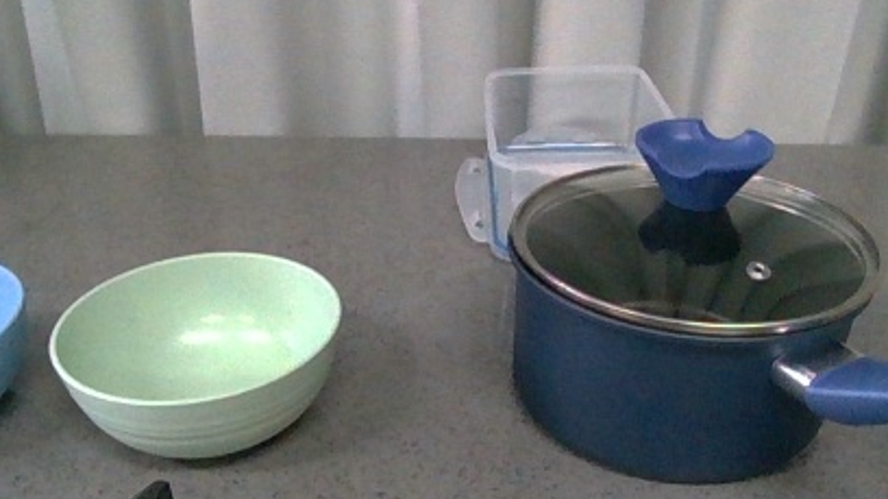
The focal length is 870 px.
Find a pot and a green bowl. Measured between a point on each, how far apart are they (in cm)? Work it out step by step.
Pot: pixel (708, 345), depth ≈ 34.5 cm
Green bowl: pixel (194, 356), depth ≈ 46.3 cm
Difference in the image plane ≈ 23.9 cm
Depth difference = 46.3 − 34.5 = 11.8 cm
Total distance = √(difference in the image plane² + depth difference²) = √(23.9² + 11.8²) = 26.7 cm
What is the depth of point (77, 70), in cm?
76.7
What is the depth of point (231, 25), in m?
0.744
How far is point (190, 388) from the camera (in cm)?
45.0
